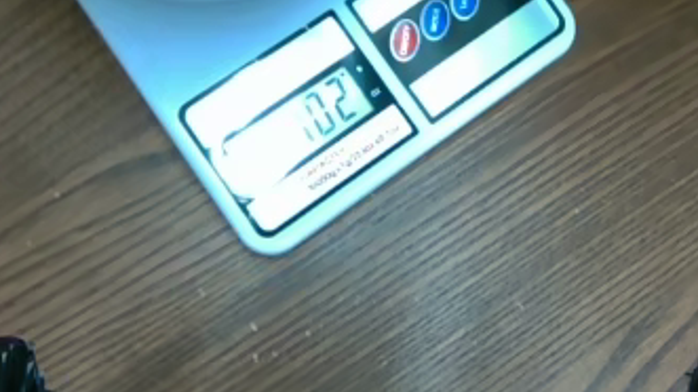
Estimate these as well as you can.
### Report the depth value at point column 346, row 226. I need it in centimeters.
25.9 cm

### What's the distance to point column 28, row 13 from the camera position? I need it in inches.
10.5 in

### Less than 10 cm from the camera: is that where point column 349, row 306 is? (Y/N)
N

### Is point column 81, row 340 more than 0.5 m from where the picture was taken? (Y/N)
N

